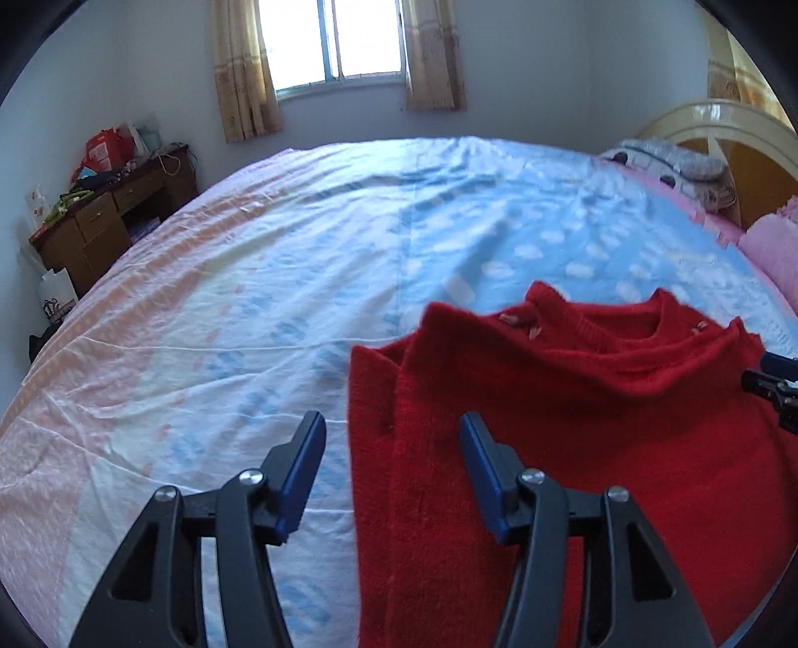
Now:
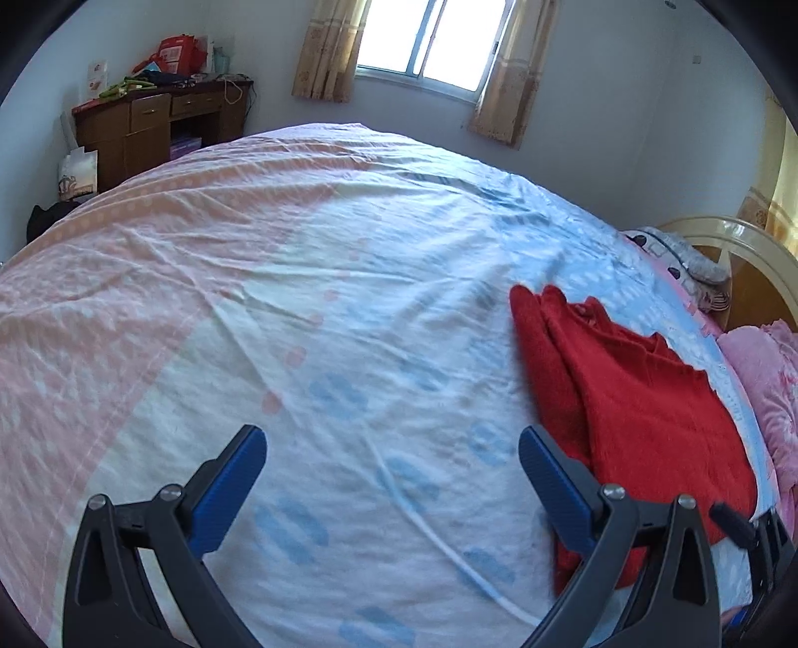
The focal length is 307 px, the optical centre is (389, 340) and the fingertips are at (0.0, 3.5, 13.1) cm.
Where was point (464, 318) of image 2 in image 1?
[295, 419]
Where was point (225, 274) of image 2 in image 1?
[102, 427]
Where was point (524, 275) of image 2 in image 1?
[415, 295]
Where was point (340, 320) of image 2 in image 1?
[165, 465]
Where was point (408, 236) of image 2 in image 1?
[267, 300]
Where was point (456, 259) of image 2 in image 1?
[319, 312]
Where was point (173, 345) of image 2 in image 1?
[74, 509]
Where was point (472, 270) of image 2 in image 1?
[332, 323]
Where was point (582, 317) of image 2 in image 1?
[516, 330]
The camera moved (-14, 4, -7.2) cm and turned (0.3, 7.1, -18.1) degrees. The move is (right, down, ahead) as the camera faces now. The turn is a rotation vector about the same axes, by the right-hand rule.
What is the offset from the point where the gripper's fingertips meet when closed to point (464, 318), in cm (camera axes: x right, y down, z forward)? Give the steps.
In image 1: (295, 419)
Lens distortion: small
With the camera's turn undone = (295, 419) rotated by (-0.3, -7.1, 18.1) degrees = (230, 384)
Shift in x = 230 - 464 = -234 px
Pixels from centre = 230 - 389 = -159 px
Depth = (focal length * move right - pixels from centre * move ahead) / shift = (307 * (-14) - (-159) * (-7.2)) / (-234) = (-4298 - 1144.8) / (-234) = -5442.8 / (-234) = 23.3 cm
Right of the camera = (x - centre x) * depth / focal length = (464 - 389) * 23.3 / 307 = 5.7 cm
Down from the camera = (y - centre y) * depth / focal length = (318 - 340) * 23.3 / 307 = -1.7 cm
Offset = (right, down, depth) - fingertips = (5.7, -1.7, 23.3) - (0.0, 3.5, 13.1) = (5.7, -5.2, 10.2) cm
Between the fingers? no
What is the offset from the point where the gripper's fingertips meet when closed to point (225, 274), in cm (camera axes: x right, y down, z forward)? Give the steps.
In image 1: (102, 427)
Lens distortion: too large to triangulate
Estimated depth: about 19.3 cm
Right of the camera: about -11.7 cm
Down from the camera: about -4.7 cm
Offset = (right, down, depth) - fingertips = (-11.7, -4.7, 19.3) - (0.0, 3.5, 13.1) = (-11.7, -8.2, 6.2) cm
Between the fingers? no
